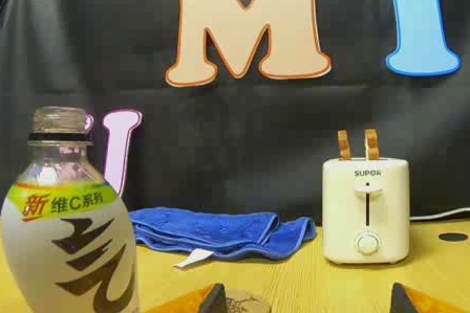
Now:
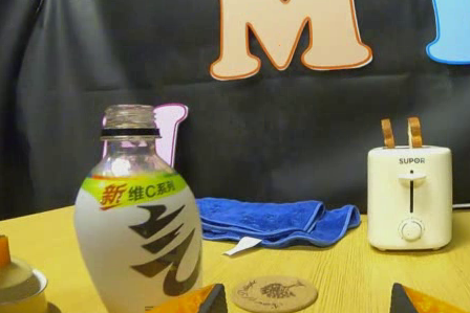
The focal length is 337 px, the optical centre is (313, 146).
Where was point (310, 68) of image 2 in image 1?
[267, 76]
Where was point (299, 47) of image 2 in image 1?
[257, 55]
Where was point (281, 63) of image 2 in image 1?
[238, 70]
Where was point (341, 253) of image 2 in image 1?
[296, 267]
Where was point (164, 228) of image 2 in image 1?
[90, 243]
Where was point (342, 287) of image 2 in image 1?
[297, 302]
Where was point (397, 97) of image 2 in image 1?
[354, 108]
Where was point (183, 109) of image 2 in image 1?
[136, 115]
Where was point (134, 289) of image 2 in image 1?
[64, 307]
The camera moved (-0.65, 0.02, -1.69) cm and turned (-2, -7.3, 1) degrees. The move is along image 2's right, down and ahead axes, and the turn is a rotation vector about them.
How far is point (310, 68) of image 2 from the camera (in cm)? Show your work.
Match in image 1: (267, 76)
Lens distortion: too large to triangulate
Estimated depth ≈ 82.0 cm
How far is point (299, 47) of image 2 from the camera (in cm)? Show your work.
Match in image 1: (257, 55)
Lens distortion: too large to triangulate
Estimated depth ≈ 81.6 cm
